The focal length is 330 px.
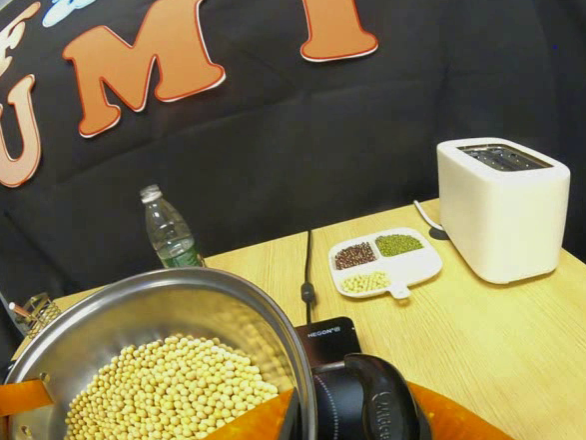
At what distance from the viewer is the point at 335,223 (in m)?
0.714

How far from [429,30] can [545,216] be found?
0.525 meters

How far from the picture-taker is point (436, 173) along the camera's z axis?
659 mm

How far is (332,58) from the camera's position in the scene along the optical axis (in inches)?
21.93

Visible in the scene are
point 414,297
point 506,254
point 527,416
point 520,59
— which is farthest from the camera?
point 520,59

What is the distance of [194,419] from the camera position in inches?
6.42

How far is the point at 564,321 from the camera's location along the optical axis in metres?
0.235

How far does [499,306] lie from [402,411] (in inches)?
11.29

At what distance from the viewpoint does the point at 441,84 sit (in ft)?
1.866

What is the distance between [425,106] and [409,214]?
0.881 feet

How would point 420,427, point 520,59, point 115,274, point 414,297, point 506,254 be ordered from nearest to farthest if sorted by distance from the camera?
1. point 420,427
2. point 506,254
3. point 414,297
4. point 520,59
5. point 115,274

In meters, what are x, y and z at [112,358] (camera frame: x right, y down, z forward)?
(-0.174, 0.135, 0.232)

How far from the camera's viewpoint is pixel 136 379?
20.7 cm

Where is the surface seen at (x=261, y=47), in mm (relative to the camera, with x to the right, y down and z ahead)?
(-79, -388, 544)

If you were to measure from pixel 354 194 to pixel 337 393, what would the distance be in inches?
23.28

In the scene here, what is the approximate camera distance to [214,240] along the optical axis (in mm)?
728

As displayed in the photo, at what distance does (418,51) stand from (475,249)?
48.8 centimetres

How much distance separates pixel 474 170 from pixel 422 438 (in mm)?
301

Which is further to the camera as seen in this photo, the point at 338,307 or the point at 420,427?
the point at 338,307

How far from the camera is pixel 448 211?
42.4cm

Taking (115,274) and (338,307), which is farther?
(115,274)

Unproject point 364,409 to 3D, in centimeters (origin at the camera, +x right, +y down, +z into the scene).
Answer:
(2.6, 8.5, 10.4)
